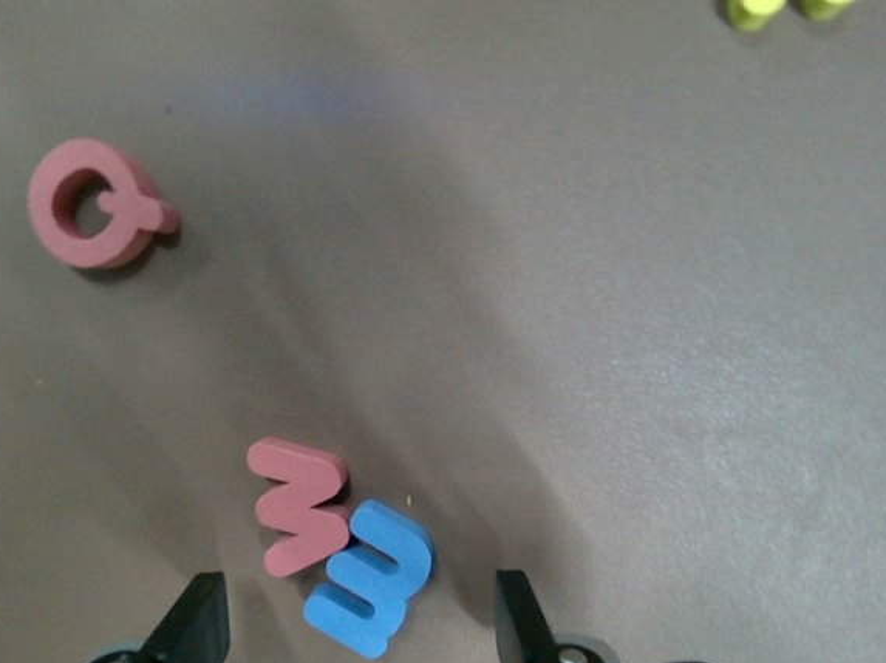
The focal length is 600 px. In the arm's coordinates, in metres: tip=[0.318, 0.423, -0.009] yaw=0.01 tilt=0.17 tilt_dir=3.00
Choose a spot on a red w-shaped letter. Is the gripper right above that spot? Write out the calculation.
Red w-shaped letter: at (313, 475)
Going straight down, the gripper lands at: (361, 590)
Gap right in the image ≈ -0.010 m
Gap up in the image ≈ 0.035 m
Image right, in the arm's axes = (cos(yaw), sin(yaw)) = (cos(0.01), sin(0.01)) = (1.000, 0.010)
Image up, in the arm's axes = (-sin(yaw), cos(yaw)) = (-0.010, 1.000)
Move = gap right × image right + gap up × image up = -0.010 × (1.000, 0.010) + 0.035 × (-0.010, 1.000) = (-0.010, 0.035) m
Target = tip + move = (0.318, 0.423) + (-0.010, 0.035) = (0.308, 0.458) m
Length of the move = √((-0.010)² + 0.035²) = 0.036 m
Lined up (within 0.02 m)? 0.036 ≥ 0.02, so no
